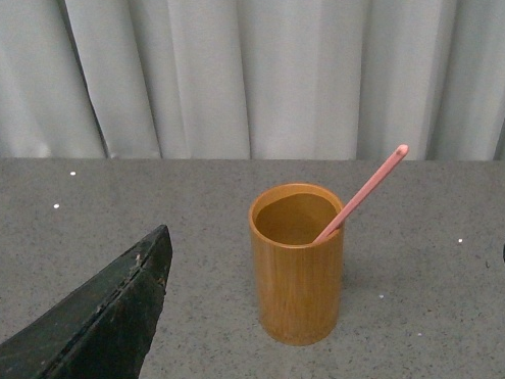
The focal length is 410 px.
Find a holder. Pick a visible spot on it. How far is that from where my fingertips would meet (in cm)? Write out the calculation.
Where the fingertips would meet: pixel (328, 236), depth ≈ 10.0 cm
Holder: pixel (296, 283), depth ≈ 33.3 cm
Ahead = object depth − fingertip depth = 33.3 − 10.0 = 23.3 cm
Right of the fingertips ≈ -0.8 cm
Down from the fingertips ≈ 9.1 cm
Straight-line distance = √(ahead² + right² + down²) = √(23.3² + (-0.8)² + 9.1²) = 25.0 cm
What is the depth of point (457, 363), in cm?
36.1
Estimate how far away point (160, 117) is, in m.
0.63
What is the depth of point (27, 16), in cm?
53.2
